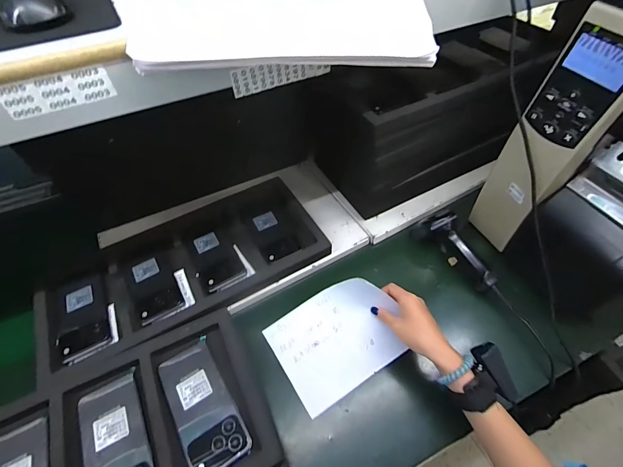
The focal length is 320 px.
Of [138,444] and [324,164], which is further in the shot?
[324,164]

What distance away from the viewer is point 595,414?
1192 millimetres

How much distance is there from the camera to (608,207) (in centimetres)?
45.0

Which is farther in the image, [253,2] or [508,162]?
[508,162]

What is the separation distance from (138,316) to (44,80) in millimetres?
359

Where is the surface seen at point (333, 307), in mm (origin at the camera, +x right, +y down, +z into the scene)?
(35, 119, 516)

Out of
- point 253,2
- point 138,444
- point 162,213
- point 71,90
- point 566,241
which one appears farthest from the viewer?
point 162,213

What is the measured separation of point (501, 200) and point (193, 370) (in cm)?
55.8

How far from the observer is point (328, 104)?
2.316 ft

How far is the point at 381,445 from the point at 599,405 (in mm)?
1283

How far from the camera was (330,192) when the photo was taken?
70.9 centimetres

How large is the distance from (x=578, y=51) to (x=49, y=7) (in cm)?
56.7

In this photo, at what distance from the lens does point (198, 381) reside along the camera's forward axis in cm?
44.5

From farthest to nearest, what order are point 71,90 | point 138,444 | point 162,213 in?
1. point 162,213
2. point 138,444
3. point 71,90

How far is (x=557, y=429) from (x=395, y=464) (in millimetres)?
1134

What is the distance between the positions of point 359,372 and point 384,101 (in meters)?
0.447

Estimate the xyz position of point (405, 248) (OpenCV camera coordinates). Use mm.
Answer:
(186, 30, 635)

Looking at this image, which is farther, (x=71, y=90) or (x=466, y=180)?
(x=466, y=180)

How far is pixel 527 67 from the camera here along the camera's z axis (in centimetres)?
54.1

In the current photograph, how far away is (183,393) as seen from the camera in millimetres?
435

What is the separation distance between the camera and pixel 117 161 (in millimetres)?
717

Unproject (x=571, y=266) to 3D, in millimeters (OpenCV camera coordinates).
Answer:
(388, 49, 478)

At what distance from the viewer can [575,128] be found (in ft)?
1.313
